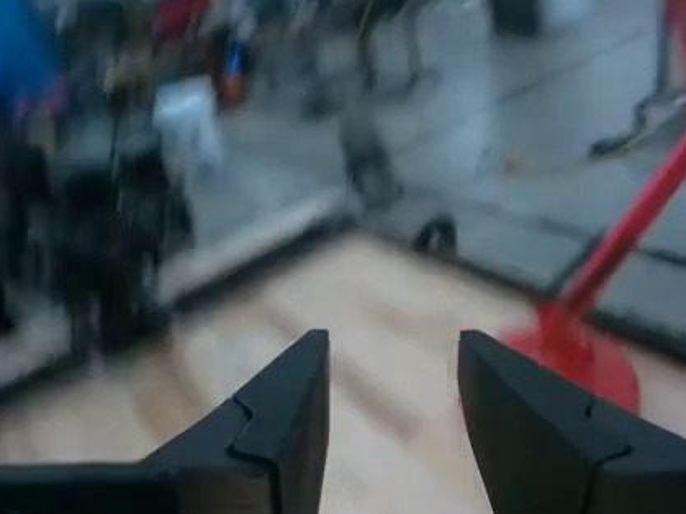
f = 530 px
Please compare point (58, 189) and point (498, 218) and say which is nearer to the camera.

Point (58, 189).

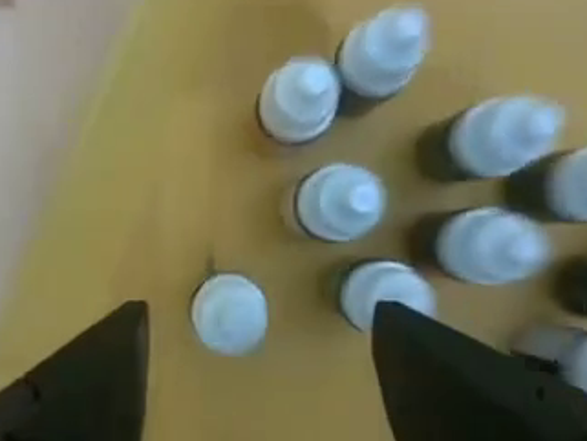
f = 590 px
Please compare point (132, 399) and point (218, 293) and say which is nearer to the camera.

Point (132, 399).

